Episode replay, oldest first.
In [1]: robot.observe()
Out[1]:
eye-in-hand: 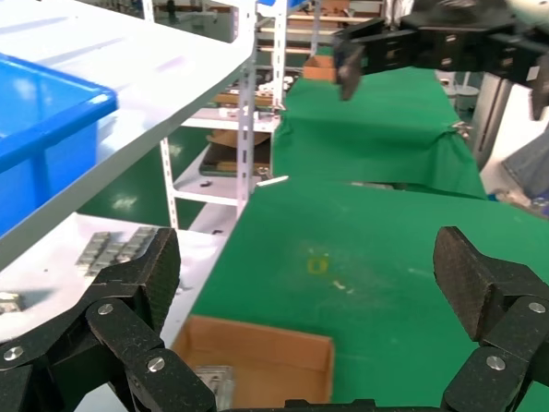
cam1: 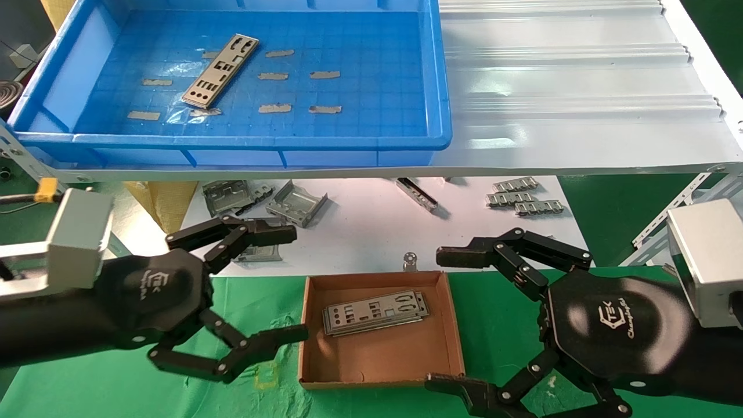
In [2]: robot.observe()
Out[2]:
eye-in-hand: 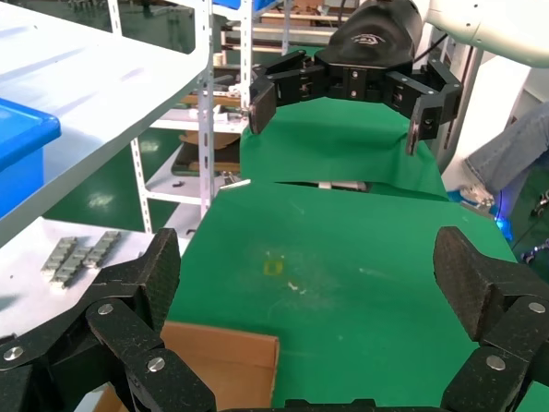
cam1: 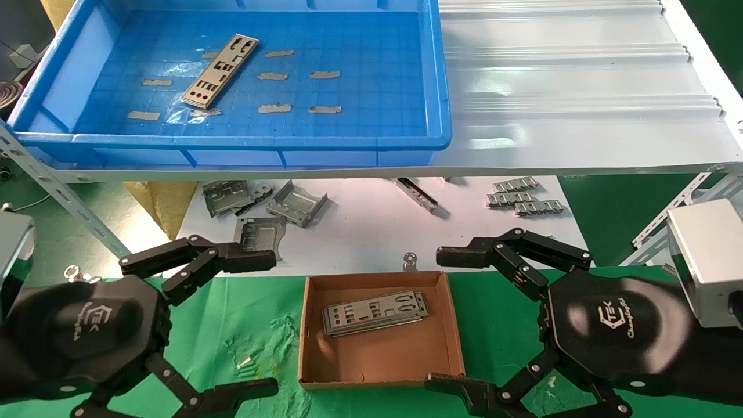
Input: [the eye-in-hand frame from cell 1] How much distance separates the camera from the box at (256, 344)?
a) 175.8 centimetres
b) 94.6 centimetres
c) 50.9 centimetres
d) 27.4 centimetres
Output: c
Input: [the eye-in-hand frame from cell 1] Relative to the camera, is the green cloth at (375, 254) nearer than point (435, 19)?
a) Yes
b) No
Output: b
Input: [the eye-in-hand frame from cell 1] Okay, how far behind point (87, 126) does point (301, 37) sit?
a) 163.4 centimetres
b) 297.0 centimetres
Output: b
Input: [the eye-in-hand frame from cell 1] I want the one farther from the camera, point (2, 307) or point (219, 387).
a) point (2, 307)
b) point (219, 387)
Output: a
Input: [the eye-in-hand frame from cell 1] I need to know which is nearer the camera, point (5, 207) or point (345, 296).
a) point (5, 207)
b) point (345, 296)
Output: a
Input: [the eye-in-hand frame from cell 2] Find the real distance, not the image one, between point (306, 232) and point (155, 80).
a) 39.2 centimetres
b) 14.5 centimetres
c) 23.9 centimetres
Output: a
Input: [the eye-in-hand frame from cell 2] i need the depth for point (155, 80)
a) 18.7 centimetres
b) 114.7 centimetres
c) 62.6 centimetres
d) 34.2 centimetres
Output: c
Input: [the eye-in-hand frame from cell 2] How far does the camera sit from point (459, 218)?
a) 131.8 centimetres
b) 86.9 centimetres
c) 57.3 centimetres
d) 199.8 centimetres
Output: b
